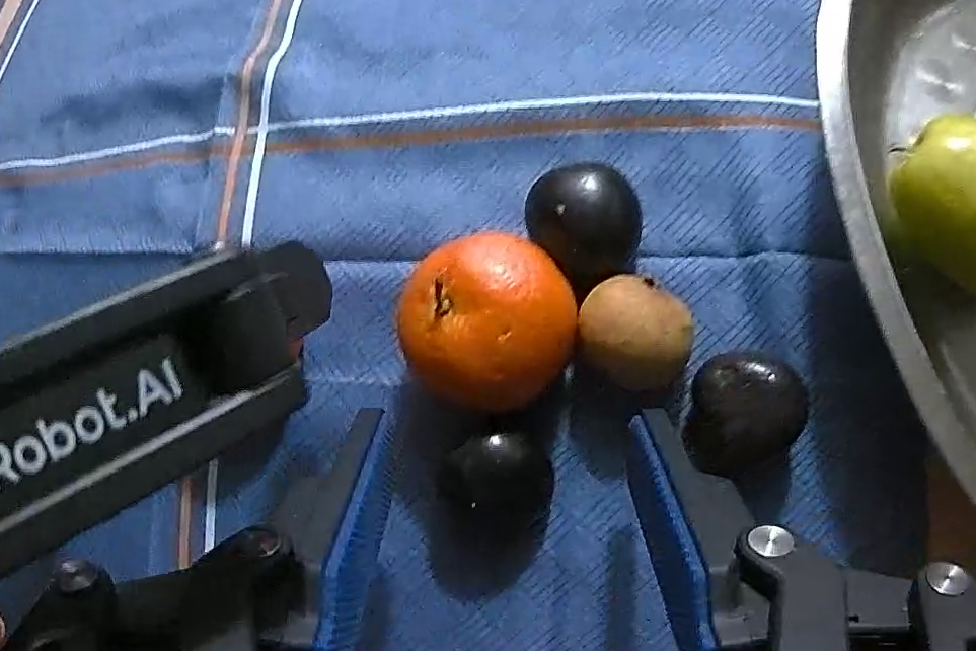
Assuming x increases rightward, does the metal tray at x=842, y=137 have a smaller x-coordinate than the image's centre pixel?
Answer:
No
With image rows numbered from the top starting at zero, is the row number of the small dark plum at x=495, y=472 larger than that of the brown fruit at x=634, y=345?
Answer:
Yes
